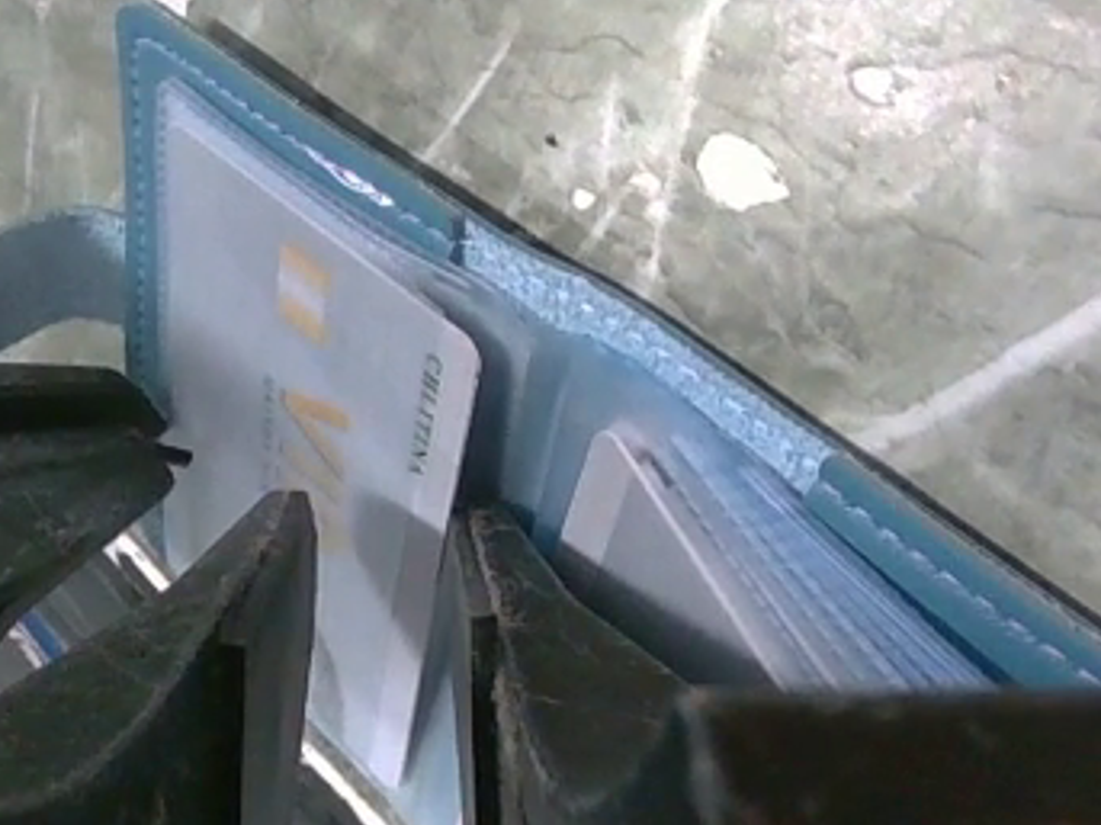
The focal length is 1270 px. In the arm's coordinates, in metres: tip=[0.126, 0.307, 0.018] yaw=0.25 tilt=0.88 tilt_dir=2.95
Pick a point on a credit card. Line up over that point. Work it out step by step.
Credit card: at (319, 377)
Spot straight below the gripper: (405, 509)
Gap right in the image ≈ -0.016 m
Gap up in the image ≈ 0.011 m
Image right, in the arm's axes = (cos(yaw), sin(yaw)) = (cos(0.25), sin(0.25)) = (0.969, 0.247)
Image up, in the arm's axes = (-sin(yaw), cos(yaw)) = (-0.247, 0.969)
Move = gap right * image right + gap up * image up = -0.016 * (0.969, 0.247) + 0.011 * (-0.247, 0.969) = (-0.018, 0.007) m
Goal = tip + move = (0.126, 0.307) + (-0.018, 0.007) = (0.108, 0.314) m
Length of the move = sqrt((-0.018)^2 + 0.007^2) = 0.019 m
Lined up already (within 0.02 m)? 0.019 < 0.02, so yes
